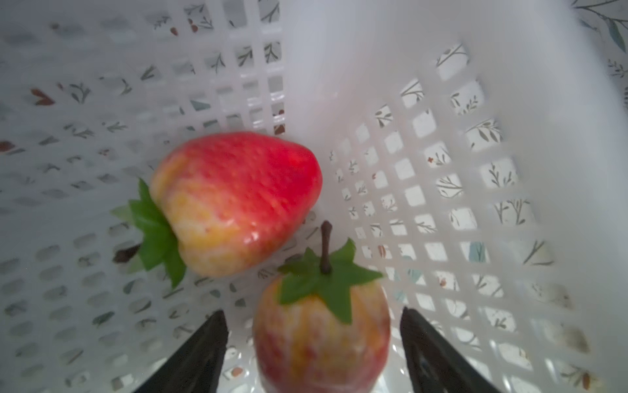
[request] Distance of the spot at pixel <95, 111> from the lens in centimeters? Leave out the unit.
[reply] 7.5
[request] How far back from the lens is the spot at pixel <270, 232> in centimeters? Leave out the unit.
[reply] 8.8
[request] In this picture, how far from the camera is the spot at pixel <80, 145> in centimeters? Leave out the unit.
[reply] 8.3
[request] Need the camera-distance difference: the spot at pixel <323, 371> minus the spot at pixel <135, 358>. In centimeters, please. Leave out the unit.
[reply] -3.9
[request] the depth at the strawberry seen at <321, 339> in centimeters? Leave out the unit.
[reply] 7.3
